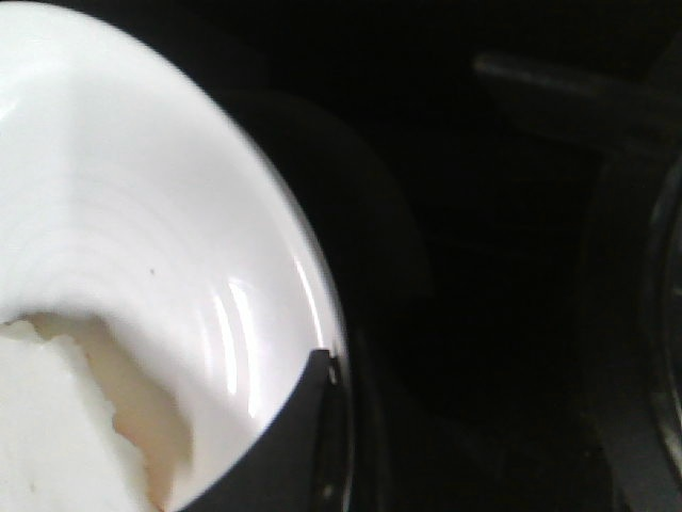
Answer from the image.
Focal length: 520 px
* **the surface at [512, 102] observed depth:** 0.125 metres
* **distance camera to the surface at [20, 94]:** 0.147 metres
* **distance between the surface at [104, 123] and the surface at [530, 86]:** 0.107 metres
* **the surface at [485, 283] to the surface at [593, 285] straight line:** 0.024 metres
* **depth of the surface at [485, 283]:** 0.129 metres
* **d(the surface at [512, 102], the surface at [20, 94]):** 0.131 metres
